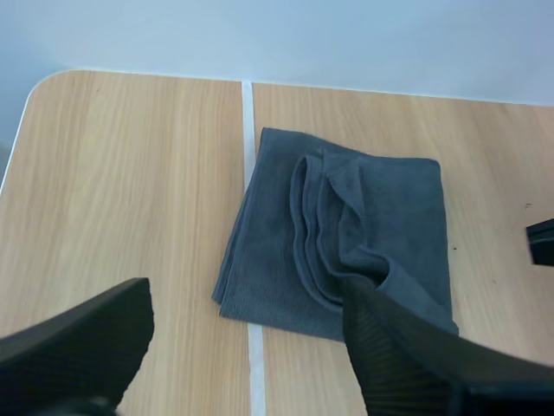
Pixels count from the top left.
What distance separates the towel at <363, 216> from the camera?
approx. 328 millimeters
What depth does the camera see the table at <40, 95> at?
approx. 332 millimeters
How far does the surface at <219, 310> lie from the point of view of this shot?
approx. 282 millimeters
